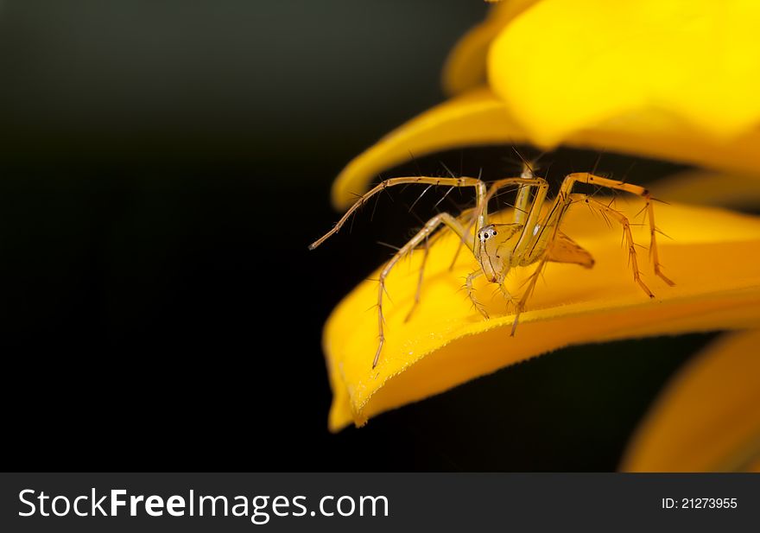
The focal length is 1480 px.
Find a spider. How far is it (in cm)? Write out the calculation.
Pixel: (511, 235)
Edge pixels: (309, 248), (654, 219)
Apparent size = sqrt((654 - 309)^2 + (248 - 219)^2) = 346 px
Actual size ≈ 1.9 cm
Distance = focal length * actual size / apparent size = 1480 * 1.9 / 346 = 8.1 cm
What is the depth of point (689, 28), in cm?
6.0
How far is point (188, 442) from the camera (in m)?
0.106
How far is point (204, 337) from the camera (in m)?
0.109
